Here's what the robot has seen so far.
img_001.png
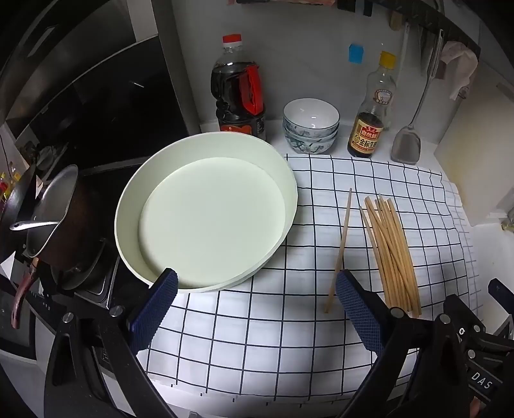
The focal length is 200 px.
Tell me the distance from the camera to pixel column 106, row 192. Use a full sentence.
Pixel column 106, row 192 is at a depth of 40.5 cm.
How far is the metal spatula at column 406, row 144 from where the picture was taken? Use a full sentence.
The depth at the metal spatula at column 406, row 144 is 34.6 cm.
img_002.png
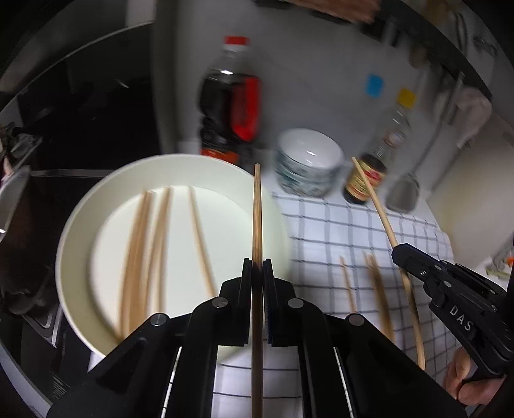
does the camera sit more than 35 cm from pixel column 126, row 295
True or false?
False
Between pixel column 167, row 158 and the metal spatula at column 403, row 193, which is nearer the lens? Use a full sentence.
Looking at the metal spatula at column 403, row 193 and pixel column 167, row 158, the camera sits closer to pixel column 167, row 158.
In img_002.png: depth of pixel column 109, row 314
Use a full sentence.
From where the picture was taken, pixel column 109, row 314 is about 16.7 cm away.
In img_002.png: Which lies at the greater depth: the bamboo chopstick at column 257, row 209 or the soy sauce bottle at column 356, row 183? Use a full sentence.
Of the bamboo chopstick at column 257, row 209 and the soy sauce bottle at column 356, row 183, the more remote from the camera is the soy sauce bottle.
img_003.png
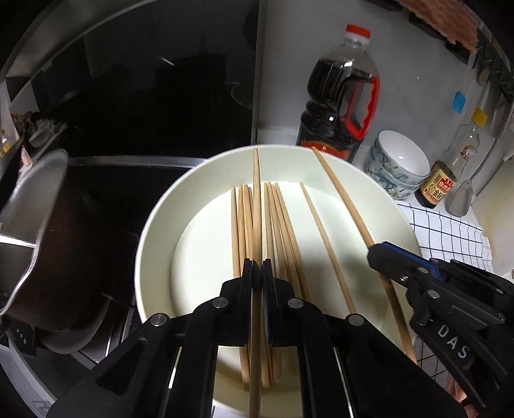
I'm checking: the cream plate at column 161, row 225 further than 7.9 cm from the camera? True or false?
True
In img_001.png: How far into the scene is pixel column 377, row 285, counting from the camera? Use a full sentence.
Pixel column 377, row 285 sits 25.9 cm from the camera.
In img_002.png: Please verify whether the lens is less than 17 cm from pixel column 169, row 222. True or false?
False
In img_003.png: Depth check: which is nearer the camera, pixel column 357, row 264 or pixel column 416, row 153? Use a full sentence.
Comparing pixel column 357, row 264 with pixel column 416, row 153, the nearer to the camera is pixel column 357, row 264.
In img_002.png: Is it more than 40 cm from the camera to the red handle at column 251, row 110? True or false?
False
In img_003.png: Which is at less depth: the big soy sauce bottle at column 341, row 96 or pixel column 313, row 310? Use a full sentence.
Out of the big soy sauce bottle at column 341, row 96 and pixel column 313, row 310, closest to the camera is pixel column 313, row 310.
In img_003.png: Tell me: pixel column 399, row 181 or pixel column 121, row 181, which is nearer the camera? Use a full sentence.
Between pixel column 399, row 181 and pixel column 121, row 181, the one closer to the camera is pixel column 399, row 181.
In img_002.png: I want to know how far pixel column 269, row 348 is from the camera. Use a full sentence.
Looking through the camera, pixel column 269, row 348 is about 19.8 cm away.
